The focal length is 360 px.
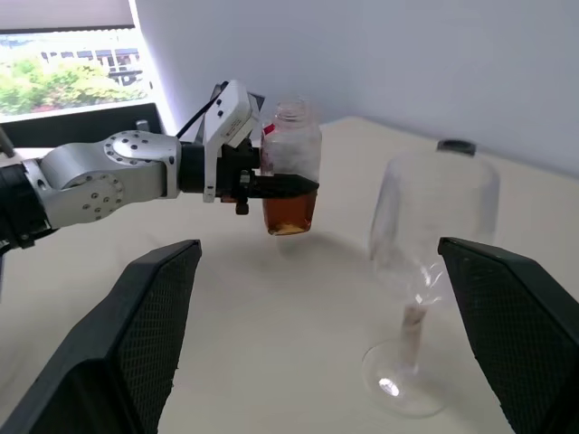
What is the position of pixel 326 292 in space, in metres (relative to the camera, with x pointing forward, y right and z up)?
(0.366, 0.042, -0.076)

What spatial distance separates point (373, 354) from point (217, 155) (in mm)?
226

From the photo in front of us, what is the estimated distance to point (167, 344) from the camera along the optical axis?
0.246ft

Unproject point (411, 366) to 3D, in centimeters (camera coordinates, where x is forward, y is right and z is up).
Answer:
(28.5, 10.1, -11.9)

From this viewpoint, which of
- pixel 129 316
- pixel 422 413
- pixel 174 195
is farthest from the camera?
pixel 174 195

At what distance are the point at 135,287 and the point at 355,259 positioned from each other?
0.359 m

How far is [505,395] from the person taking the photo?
0.074 m

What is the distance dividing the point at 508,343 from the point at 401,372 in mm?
235

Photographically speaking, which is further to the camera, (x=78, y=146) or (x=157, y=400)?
(x=78, y=146)

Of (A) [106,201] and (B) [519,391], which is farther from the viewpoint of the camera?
(A) [106,201]

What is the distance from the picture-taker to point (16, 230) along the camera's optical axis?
11.03 inches

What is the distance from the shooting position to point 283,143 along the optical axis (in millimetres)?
351

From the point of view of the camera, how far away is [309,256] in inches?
16.53

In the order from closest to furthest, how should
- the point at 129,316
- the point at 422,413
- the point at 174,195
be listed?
1. the point at 129,316
2. the point at 422,413
3. the point at 174,195

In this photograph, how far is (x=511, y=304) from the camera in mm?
71

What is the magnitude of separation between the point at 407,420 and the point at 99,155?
12.78 inches

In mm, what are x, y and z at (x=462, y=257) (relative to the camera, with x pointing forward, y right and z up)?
(91, 46, -10)

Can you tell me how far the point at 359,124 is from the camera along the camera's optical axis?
88.9cm

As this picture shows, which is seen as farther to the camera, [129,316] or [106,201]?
[106,201]

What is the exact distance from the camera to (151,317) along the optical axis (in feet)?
0.224

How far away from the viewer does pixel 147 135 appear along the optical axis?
34.4 cm

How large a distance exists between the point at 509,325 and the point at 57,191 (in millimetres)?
319

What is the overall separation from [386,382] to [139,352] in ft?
0.848
